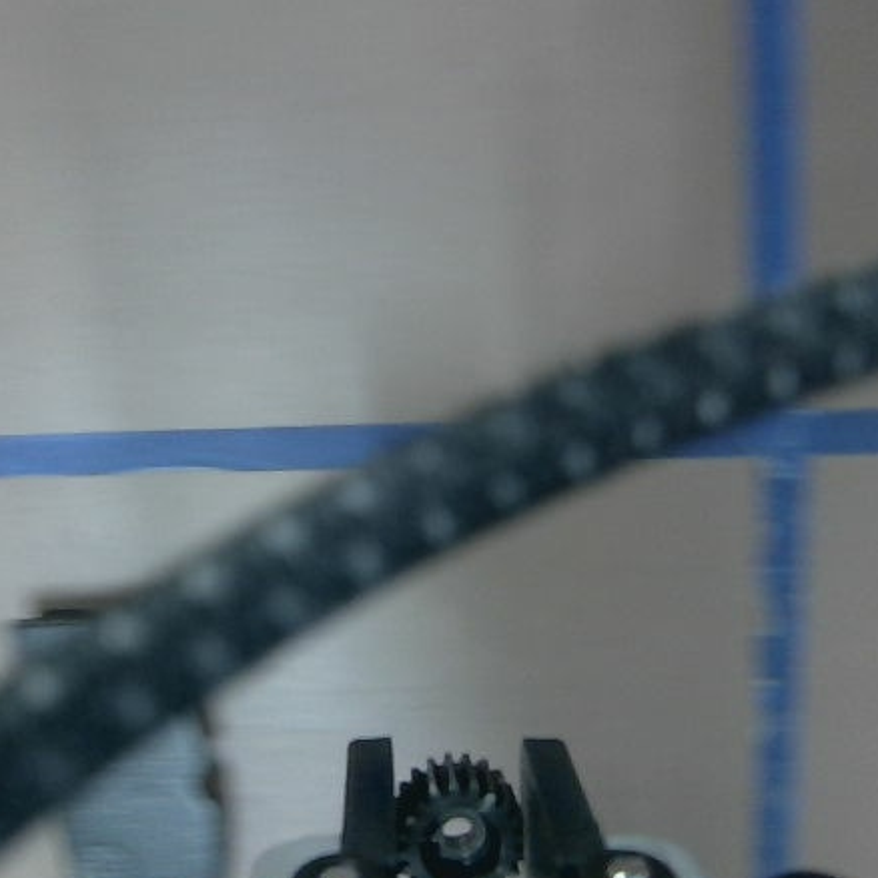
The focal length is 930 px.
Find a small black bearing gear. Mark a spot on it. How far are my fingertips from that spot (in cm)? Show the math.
Where the fingertips would meet: pixel (456, 796), depth ≈ 16.0 cm
Small black bearing gear: pixel (456, 808), depth ≈ 13.3 cm
Ahead = object depth - fingertip depth = 13.3 - 16.0 = -2.7 cm
Right of the fingertips ≈ -0.2 cm
Down from the fingertips ≈ -0.8 cm
Distance = sqrt(ahead^2 + right^2 + down^2) = sqrt((-2.7)^2 + (-0.2)^2 + (-0.8)^2) = 2.8 cm
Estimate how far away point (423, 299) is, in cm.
19.8
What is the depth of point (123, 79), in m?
0.192
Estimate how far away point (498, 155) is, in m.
0.189
